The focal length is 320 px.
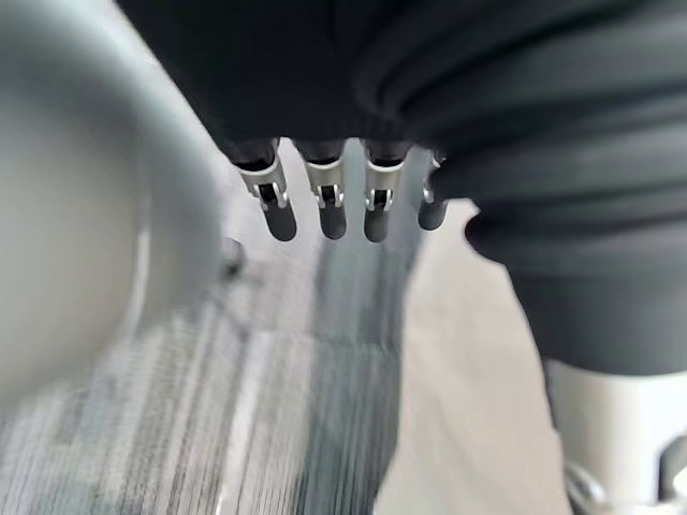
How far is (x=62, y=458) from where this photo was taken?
1.926 ft

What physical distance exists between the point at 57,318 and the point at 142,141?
84 millimetres

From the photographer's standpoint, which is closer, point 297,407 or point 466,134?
point 466,134

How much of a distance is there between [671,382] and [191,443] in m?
0.72

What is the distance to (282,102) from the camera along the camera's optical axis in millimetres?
79

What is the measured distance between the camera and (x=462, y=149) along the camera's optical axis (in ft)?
0.21

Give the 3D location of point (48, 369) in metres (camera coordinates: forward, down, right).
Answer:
(0.142, 0.045, -0.133)

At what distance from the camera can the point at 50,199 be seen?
0.12 m

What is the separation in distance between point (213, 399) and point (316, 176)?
61.5 centimetres

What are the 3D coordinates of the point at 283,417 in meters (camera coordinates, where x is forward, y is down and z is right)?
(0.627, 0.290, -0.132)

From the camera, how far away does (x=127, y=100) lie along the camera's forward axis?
14.2 centimetres

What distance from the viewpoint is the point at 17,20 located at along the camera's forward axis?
0.10m

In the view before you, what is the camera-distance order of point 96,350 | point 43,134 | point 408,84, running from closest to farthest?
point 408,84 < point 43,134 < point 96,350

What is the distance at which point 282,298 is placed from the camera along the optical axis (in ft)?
2.23

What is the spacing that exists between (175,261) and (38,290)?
6.5 cm

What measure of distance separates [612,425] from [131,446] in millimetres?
759

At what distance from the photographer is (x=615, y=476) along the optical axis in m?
0.09

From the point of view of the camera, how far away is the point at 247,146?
0.347ft

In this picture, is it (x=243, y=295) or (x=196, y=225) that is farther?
(x=243, y=295)

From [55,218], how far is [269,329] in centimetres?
56.4

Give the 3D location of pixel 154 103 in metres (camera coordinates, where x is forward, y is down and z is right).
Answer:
(0.158, -0.079, -0.096)

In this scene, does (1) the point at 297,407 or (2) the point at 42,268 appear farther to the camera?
(1) the point at 297,407

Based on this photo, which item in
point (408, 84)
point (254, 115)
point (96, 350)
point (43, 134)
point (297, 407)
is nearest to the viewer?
point (408, 84)
